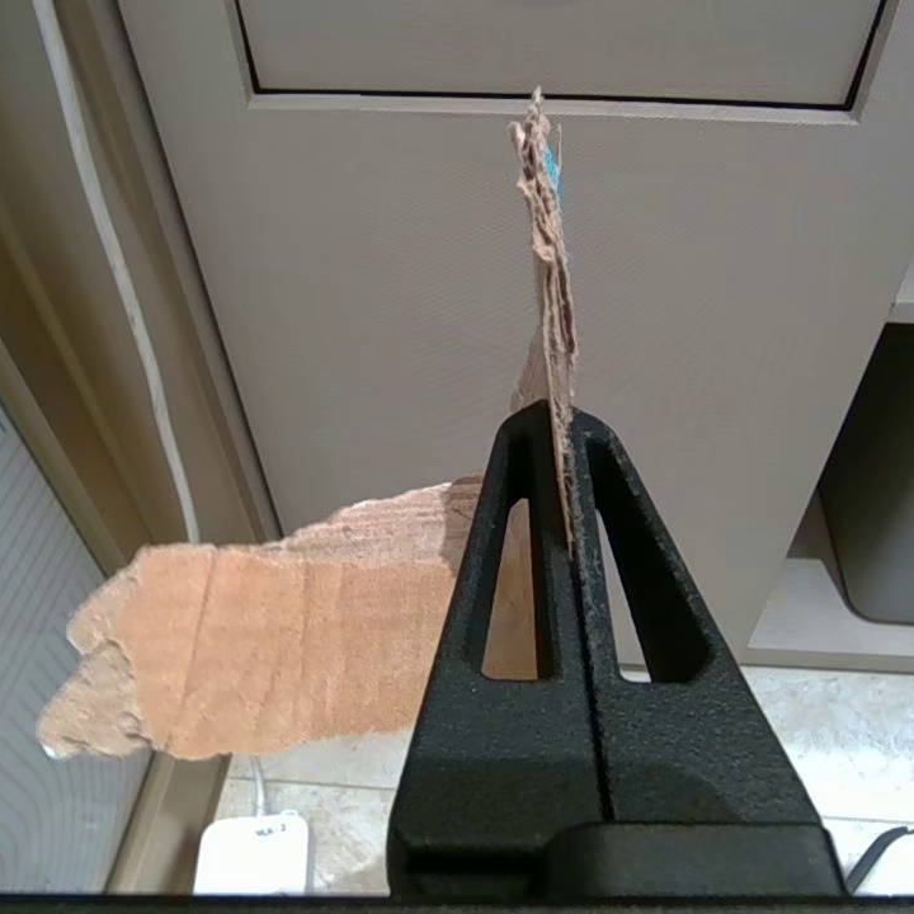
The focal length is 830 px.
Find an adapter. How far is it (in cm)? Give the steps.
Position in the image: (259, 853)
Opposite edges: (208, 826), (309, 826)
Span in the image = 309 − 208 = 101 px
Actual span ≈ 8.1 cm
Depth = focal length × actual span / span in the image = 830 × 8.1 / 101 = 66.6 cm
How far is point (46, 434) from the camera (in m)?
0.481
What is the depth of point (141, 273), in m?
0.437
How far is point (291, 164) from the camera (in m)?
0.437
